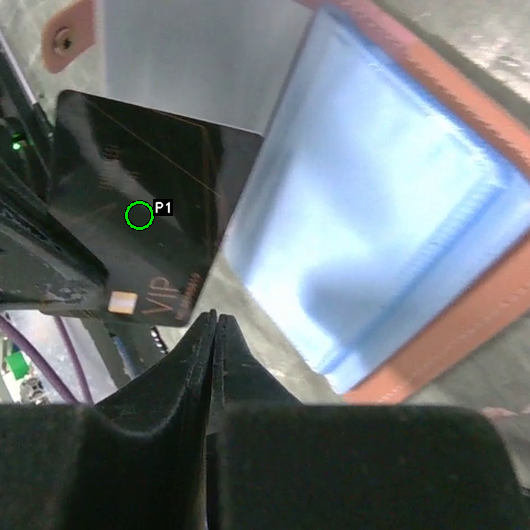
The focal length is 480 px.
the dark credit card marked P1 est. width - 52mm
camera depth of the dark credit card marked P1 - 143mm
